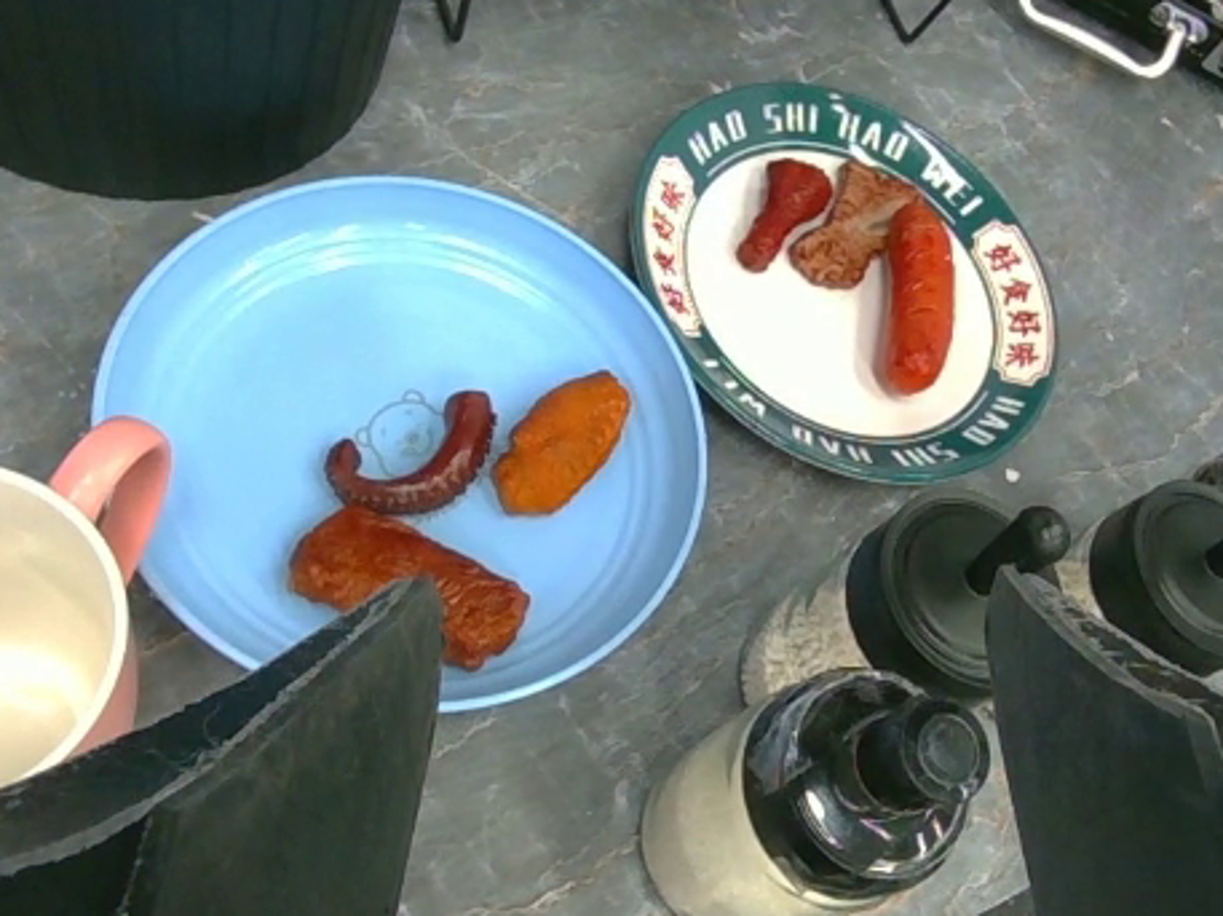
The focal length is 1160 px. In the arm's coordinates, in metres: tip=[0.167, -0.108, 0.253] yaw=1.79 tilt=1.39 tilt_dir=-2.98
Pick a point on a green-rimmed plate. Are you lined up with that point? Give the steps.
Green-rimmed plate: pixel (780, 333)
Where the gripper would land, going straight down: (444, 883)
Error right in the image ≈ 0.111 m
Error up in the image ≈ 0.224 m
Image right, in the arm's axes = (cos(yaw), sin(yaw)) = (cos(1.79), sin(1.79)) = (-0.217, 0.976)
Image up, in the arm's axes = (-sin(yaw), cos(yaw)) = (-0.976, -0.217)
Move = error right × image right + error up × image up = 0.111 × (-0.217, 0.976) + 0.224 × (-0.976, -0.217) = (-0.243, 0.060) m
Goal = tip + move = (0.167, -0.108) + (-0.243, 0.060) = (-0.076, -0.048) m
Distance to move = √((-0.243)² + 0.060²) = 0.250 m
Lined up (within 0.02 m)? 0.250 ≥ 0.02, so no
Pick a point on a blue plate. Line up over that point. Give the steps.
Blue plate: pixel (367, 293)
Where the gripper would land, going straight down: (444, 883)
Error right in the image ≈ -0.053 m
Error up in the image ≈ 0.199 m
Image right, in the arm's axes = (cos(yaw), sin(yaw)) = (cos(1.79), sin(1.79)) = (-0.217, 0.976)
Image up, in the arm's axes = (-sin(yaw), cos(yaw)) = (-0.976, -0.217)
Move = error right × image right + error up × image up = -0.053 × (-0.217, 0.976) + 0.199 × (-0.976, -0.217) = (-0.183, -0.095) m
Goal = tip + move = (0.167, -0.108) + (-0.183, -0.095) = (-0.016, -0.203) m
Distance to move = √((-0.183)² + (-0.095)²) = 0.206 m
Lined up already (within 0.02 m)? 0.206 ≥ 0.02, so no
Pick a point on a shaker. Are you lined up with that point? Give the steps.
Shaker: pixel (801, 815)
Where the gripper would land, going straight down: (444, 883)
Error right in the image ≈ 0.072 m
Error up in the image ≈ 0.005 m
Image right, in the arm's axes = (cos(yaw), sin(yaw)) = (cos(1.79), sin(1.79)) = (-0.217, 0.976)
Image up, in the arm's axes = (-sin(yaw), cos(yaw)) = (-0.976, -0.217)
Move = error right × image right + error up × image up = 0.072 × (-0.217, 0.976) + 0.005 × (-0.976, -0.217) = (-0.021, 0.069) m
Goal = tip + move = (0.167, -0.108) + (-0.021, 0.069) = (0.146, -0.039) m
Distance to move = √((-0.021)² + 0.069²) = 0.072 m
Lined up (within 0.02 m)? 0.072 ≥ 0.02, so no
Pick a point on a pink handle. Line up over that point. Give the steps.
Pink handle: pixel (108, 478)
Where the gripper would land, going straight down: (444, 883)
Error right in the image ≈ -0.104 m
Error up in the image ≈ 0.076 m
Image right, in the arm's axes = (cos(yaw), sin(yaw)) = (cos(1.79), sin(1.79)) = (-0.217, 0.976)
Image up, in the arm's axes = (-sin(yaw), cos(yaw)) = (-0.976, -0.217)
Move = error right × image right + error up × image up = -0.104 × (-0.217, 0.976) + 0.076 × (-0.976, -0.217) = (-0.052, -0.118) m
Goal = tip + move = (0.167, -0.108) + (-0.052, -0.118) = (0.115, -0.226) m
Distance to move = √((-0.052)² + (-0.118)²) = 0.129 m
Lined up already (within 0.02 m)? 0.129 ≥ 0.02, so no
